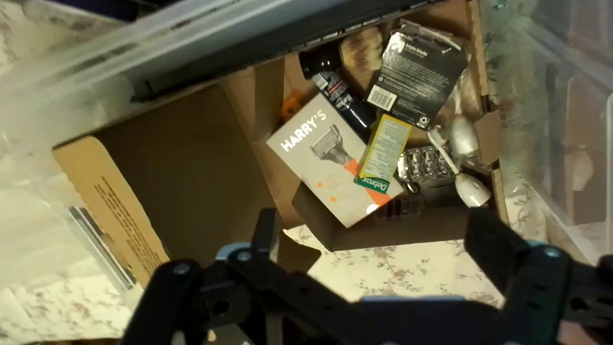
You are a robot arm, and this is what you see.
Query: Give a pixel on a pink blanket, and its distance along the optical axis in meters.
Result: I can't see the pink blanket here.
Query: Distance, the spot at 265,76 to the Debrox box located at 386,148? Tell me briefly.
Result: My estimate is 0.188 metres.
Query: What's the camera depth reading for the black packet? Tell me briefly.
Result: Its depth is about 0.432 metres.
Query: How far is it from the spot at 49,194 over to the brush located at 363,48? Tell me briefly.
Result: approx 0.429 metres
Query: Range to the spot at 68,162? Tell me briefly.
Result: Maybe 0.329 metres.
